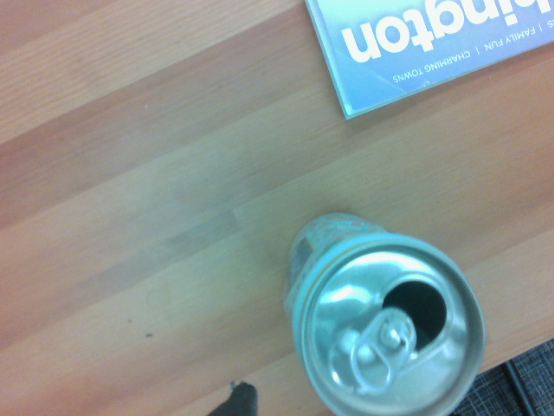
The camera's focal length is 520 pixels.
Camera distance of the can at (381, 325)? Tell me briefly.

About 189 millimetres from the camera.

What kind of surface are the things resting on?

A light wooden tabletop.

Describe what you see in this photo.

A metal drink can with its top opened stands on a light wooden table. Part of a blue magazine or brochure with white lettering lies near the top right, appearing upside down. A small dark object pokes in at the bottom edge, and a dark, woven-looking surface shows at the bottom right corner.

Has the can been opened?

Yes, the can is open, with a dark hole showing in its lid.

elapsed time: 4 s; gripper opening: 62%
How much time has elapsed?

4 s

